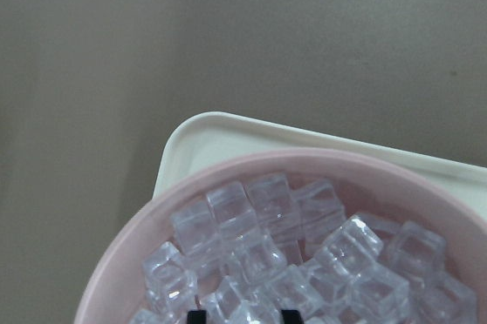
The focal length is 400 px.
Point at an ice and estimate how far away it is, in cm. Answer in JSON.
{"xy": [379, 291], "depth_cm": 19.4}
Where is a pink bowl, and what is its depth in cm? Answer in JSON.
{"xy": [377, 186], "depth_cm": 19.2}
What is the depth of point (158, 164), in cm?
28.0
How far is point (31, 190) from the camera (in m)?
0.291
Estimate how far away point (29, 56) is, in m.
0.304
